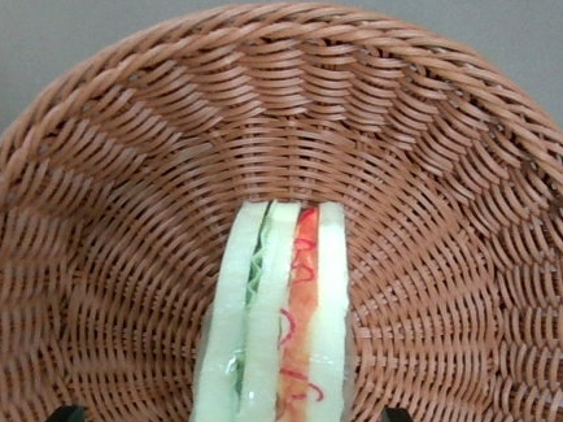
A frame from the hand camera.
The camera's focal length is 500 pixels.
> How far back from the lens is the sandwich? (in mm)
~162 millimetres
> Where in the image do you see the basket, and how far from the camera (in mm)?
(75, 195), 229 millimetres
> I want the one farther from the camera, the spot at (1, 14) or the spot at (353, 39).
the spot at (1, 14)
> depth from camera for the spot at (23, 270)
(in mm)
~224 millimetres
